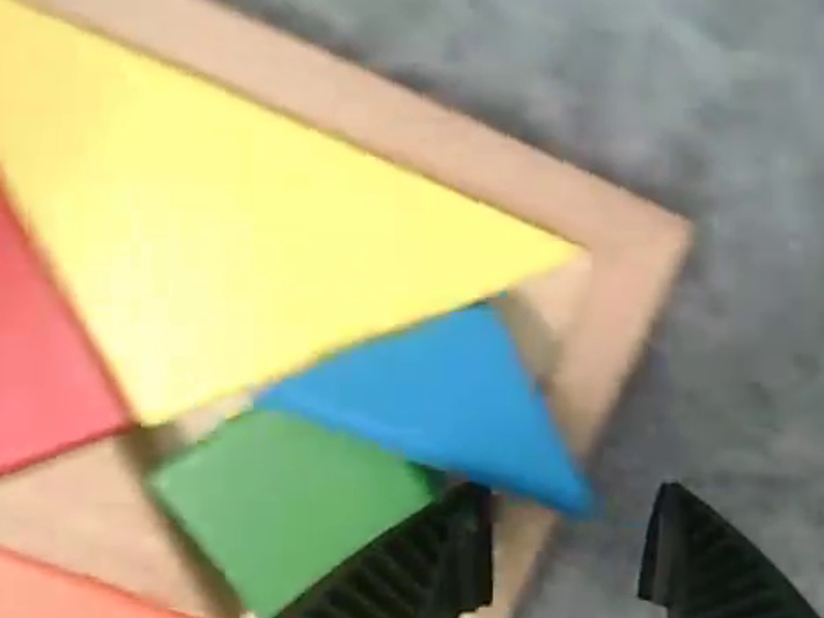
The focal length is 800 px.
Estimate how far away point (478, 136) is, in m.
0.11
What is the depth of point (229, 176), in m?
0.11
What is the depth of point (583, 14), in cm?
11.2
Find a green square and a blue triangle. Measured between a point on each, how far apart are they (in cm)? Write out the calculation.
Green square: pixel (280, 497), depth ≈ 11.8 cm
Blue triangle: pixel (432, 402), depth ≈ 11.4 cm
Offset in the image plane ≈ 2.7 cm
Depth offset = 11.8 - 11.4 = 0.4 cm
Distance = sqrt(offset in the image plane^2 + depth offset^2) = sqrt(2.7^2 + 0.4^2) = 2.7 cm
